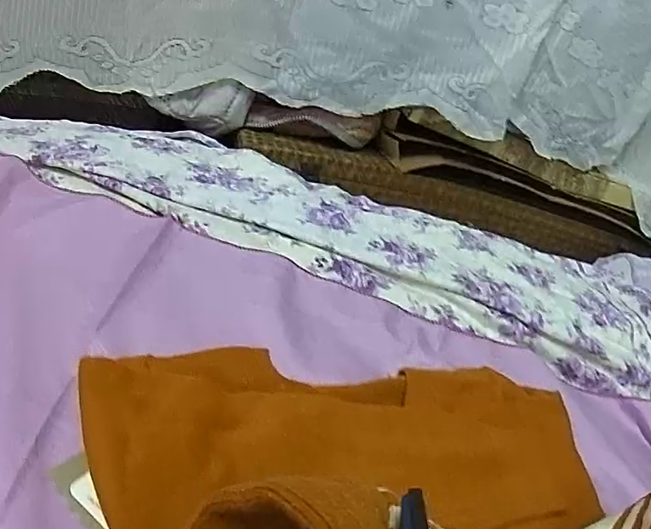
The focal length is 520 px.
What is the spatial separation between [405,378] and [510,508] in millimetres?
114

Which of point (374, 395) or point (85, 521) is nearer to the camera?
point (85, 521)

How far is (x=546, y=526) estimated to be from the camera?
275 millimetres

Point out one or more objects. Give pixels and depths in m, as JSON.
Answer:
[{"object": "orange knit cardigan", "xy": [338, 440], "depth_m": 0.281}]

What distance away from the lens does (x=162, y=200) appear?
43.1 cm

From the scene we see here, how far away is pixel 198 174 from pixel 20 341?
0.241 meters

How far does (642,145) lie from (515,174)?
0.263m

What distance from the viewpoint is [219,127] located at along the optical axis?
23.84 inches

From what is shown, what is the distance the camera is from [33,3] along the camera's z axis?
472 mm

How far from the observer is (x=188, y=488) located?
23.0cm

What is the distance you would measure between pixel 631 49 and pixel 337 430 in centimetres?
65.2

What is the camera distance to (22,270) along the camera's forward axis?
1.082ft

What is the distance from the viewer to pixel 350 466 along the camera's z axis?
0.269 m

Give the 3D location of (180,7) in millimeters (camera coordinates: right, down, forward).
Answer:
(-163, -292, 519)

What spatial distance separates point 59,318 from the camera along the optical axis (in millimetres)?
308

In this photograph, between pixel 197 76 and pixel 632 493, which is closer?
pixel 632 493

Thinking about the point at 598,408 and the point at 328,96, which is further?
the point at 328,96

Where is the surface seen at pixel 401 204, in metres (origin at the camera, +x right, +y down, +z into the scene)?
(0.096, -0.079, 0.671)
